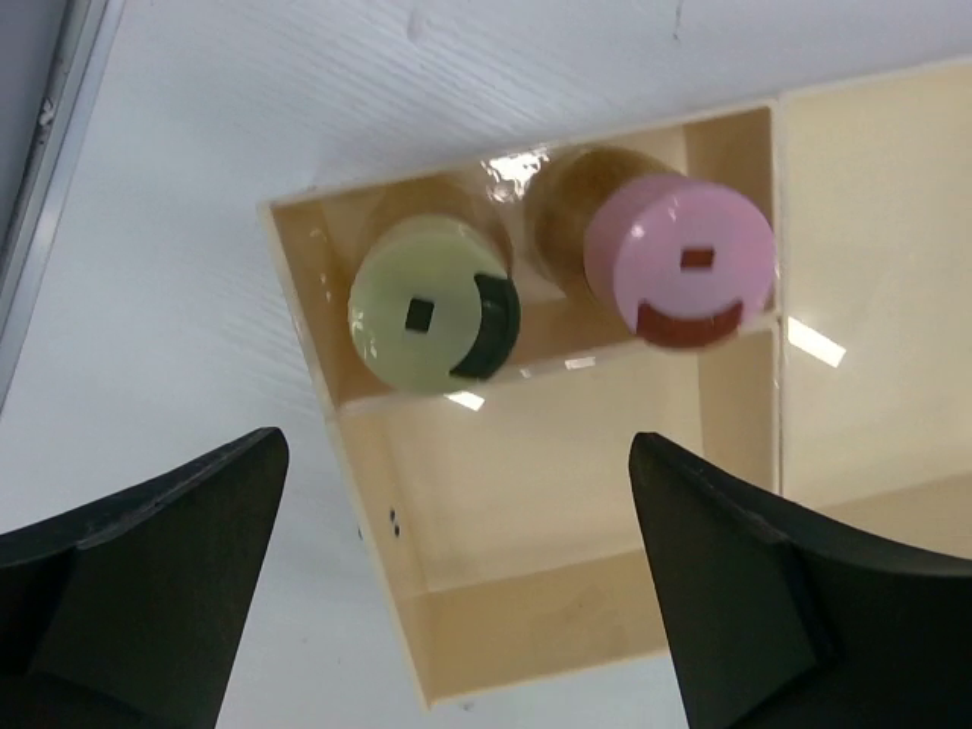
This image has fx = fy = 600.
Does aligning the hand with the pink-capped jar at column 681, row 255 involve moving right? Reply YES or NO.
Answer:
YES
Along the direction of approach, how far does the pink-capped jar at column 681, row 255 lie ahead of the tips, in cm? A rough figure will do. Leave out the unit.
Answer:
4
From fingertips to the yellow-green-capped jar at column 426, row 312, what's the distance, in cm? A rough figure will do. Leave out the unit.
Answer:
4
